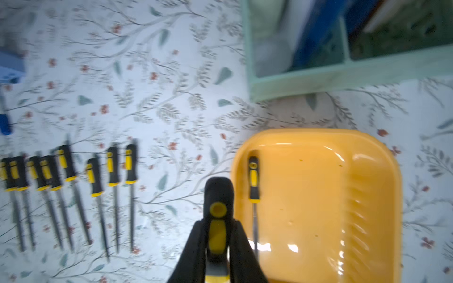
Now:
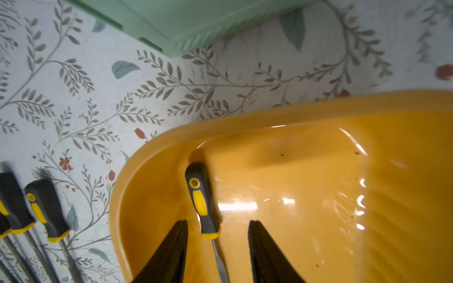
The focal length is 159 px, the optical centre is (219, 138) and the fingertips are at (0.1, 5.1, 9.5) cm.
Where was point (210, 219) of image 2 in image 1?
[256, 189]
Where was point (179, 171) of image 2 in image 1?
[244, 159]
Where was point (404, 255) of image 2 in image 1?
[364, 220]
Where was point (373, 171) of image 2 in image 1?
[348, 175]
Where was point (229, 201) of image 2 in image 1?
[267, 183]
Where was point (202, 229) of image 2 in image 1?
[250, 196]
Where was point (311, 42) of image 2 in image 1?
[319, 108]
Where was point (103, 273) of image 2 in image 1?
[169, 225]
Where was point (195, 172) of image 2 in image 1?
[255, 159]
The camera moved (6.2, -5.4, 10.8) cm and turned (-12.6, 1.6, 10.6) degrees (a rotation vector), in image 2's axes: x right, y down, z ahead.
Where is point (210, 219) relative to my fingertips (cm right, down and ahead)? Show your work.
In image 1: (256, 189)
Lens distortion: small
Without the rotation = (256, 189) rotated by (12.6, -1.6, -10.6) degrees = (255, 146)
Parallax in y = 146 - 219 = -73 px
Pixels from centre = 146 - 138 = 8 px
Depth = (focal length × move down - pixels from centre × move ahead) / parallax = (159 × (-5.4) - 8 × 10.8) / (-73) = (-858.6 - 86.4) / (-73) = -945 / (-73) = 12.9 cm
Right of the camera ≈ -0.8 cm
Down from the camera ≈ 6.1 cm
From the fingertips = (right, down, depth) - fingertips = (-0.8, 6.1, 12.9) - (0.1, 5.1, 9.5) = (-0.9, 1.0, 3.4) cm
Between the fingers? no
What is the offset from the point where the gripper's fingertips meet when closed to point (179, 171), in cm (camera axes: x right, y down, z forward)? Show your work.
In image 1: (244, 159)
Lens distortion: small
Without the rotation = (244, 159) rotated by (12.6, -1.6, -10.6) degrees = (240, 120)
Parallax in x = 240 - 179 = 61 px
Pixels from centre = 240 - 219 = 21 px
Depth = (focal length × move right - pixels from centre × move ahead) / parallax = (159 × 6.2 - 21 × 10.8) / 61 = (985.8 - 226.8) / 61 = 759 / 61 = 12.4 cm
Right of the camera ≈ -3.1 cm
Down from the camera ≈ 2.4 cm
From the fingertips = (right, down, depth) - fingertips = (-3.1, 2.4, 12.4) - (0.1, 5.1, 9.5) = (-3.2, -2.7, 2.9) cm
Between the fingers? no
